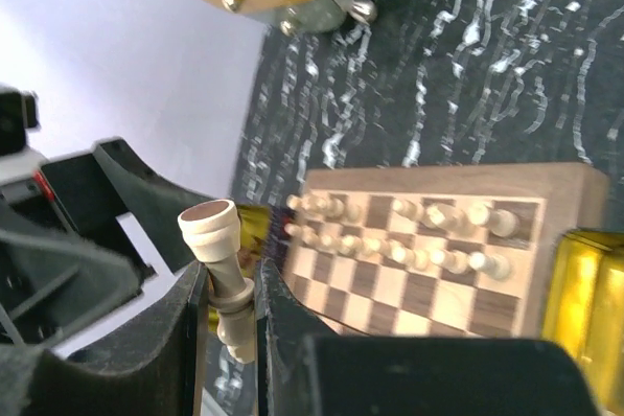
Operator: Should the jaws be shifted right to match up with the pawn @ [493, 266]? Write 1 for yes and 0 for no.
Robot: 1
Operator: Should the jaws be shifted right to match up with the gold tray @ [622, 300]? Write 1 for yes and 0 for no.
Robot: 1
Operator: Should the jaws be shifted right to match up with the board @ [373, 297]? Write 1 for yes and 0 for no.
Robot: 1
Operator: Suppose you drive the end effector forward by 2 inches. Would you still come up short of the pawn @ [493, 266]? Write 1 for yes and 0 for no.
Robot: 1
